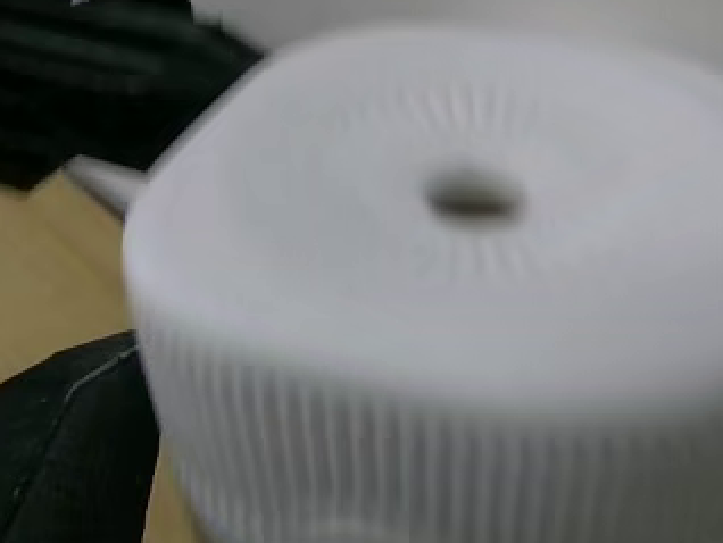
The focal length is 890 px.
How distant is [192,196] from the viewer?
75mm

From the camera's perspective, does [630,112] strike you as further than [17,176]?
No

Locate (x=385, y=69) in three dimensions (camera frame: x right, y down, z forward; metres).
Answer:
(0.003, -0.021, 0.090)

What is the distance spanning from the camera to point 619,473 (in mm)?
63

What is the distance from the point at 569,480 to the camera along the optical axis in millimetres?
63

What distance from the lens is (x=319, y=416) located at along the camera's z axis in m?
0.066

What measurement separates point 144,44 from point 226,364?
78mm

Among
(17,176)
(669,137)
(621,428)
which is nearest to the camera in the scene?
(621,428)

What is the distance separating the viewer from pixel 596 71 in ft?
0.291

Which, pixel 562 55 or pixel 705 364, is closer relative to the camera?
pixel 705 364

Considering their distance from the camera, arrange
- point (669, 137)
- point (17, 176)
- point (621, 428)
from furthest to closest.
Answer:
point (17, 176) → point (669, 137) → point (621, 428)

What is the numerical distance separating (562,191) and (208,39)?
0.069m

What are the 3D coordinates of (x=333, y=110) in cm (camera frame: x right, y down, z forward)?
(-0.3, -1.5, 8.5)

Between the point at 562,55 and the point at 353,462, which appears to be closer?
the point at 353,462

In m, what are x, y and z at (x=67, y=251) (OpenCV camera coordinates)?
(-0.169, -0.011, 0.522)

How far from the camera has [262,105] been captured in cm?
8.6

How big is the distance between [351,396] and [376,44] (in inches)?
1.72

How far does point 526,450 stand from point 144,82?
0.286ft

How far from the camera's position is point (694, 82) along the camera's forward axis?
3.61 inches

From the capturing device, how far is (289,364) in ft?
0.212

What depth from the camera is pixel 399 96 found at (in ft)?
0.285
